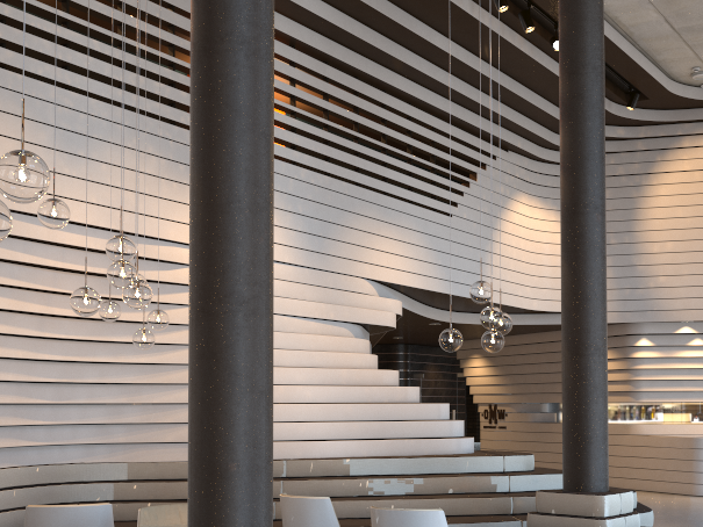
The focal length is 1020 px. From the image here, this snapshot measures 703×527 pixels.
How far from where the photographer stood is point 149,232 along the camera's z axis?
9.07 m

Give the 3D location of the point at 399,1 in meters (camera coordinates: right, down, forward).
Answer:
(0.53, -2.81, 11.37)

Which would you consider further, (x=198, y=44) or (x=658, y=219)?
(x=658, y=219)

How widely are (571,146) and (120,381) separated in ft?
14.5

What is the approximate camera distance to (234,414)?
444cm

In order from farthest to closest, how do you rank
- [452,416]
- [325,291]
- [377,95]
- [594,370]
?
[452,416] → [377,95] → [325,291] → [594,370]

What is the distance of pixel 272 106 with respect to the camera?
15.7 feet

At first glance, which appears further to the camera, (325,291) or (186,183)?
(325,291)

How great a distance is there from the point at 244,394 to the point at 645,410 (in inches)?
529

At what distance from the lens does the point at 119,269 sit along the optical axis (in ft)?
19.2

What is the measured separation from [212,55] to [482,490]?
20.4 ft

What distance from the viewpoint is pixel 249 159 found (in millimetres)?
4621

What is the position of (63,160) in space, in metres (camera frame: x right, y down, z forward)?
(-2.25, -0.79, 8.37)

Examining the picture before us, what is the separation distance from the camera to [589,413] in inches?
317

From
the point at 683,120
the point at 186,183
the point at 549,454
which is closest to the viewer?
the point at 186,183

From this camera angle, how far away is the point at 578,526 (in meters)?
7.74

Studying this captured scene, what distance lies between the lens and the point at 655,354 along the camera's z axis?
1601 centimetres

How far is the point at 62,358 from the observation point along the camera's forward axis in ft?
28.8

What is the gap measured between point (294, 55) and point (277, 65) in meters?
0.36

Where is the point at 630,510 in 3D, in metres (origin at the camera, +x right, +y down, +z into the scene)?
(2.25, 1.99, 7.99)

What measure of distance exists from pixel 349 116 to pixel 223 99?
7357mm

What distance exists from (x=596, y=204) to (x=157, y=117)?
3.94 metres

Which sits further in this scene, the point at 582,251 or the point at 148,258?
the point at 148,258
